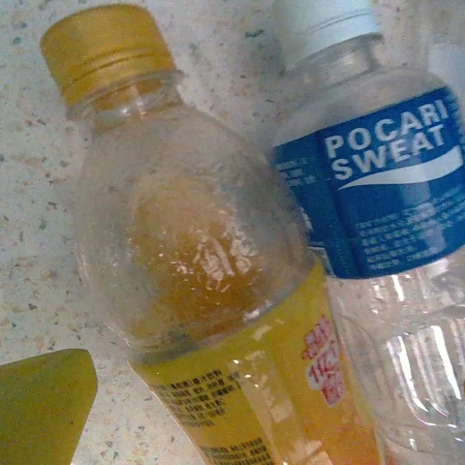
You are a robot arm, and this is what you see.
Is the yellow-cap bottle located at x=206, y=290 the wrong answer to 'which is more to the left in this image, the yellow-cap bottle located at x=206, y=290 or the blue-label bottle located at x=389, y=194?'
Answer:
no
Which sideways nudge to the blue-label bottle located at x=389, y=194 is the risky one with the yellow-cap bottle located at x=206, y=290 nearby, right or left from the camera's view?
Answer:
left
